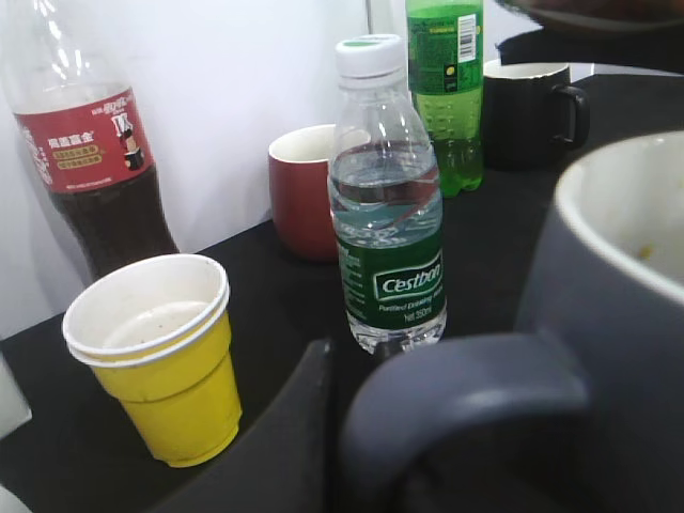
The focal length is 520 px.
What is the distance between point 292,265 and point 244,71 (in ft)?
0.518

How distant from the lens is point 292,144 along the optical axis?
40.9cm

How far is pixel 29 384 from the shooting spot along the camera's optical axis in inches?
12.42

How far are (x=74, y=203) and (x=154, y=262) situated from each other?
64mm

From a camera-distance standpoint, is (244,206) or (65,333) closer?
(65,333)

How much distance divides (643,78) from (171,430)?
0.677 meters

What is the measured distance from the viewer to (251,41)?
0.409 metres

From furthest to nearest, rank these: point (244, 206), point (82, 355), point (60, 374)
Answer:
point (244, 206) → point (60, 374) → point (82, 355)

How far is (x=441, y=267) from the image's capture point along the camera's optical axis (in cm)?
28.1

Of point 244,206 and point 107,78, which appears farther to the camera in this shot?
point 244,206

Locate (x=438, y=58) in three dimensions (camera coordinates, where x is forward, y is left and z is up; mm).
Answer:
(407, -74, 139)

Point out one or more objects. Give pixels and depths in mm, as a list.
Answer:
- cola bottle (90, 150): 274 mm
- yellow paper cup (154, 358): 208 mm
- black mug (529, 106): 463 mm
- green bottle (447, 86): 415 mm
- red mug (300, 186): 362 mm

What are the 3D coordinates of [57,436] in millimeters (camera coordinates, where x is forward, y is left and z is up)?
(277, 148, -103)

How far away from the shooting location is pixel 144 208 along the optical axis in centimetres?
30.6

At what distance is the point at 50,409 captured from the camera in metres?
0.294

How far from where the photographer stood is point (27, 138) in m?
0.274

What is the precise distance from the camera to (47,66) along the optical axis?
0.266m

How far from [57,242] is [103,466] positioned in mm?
175
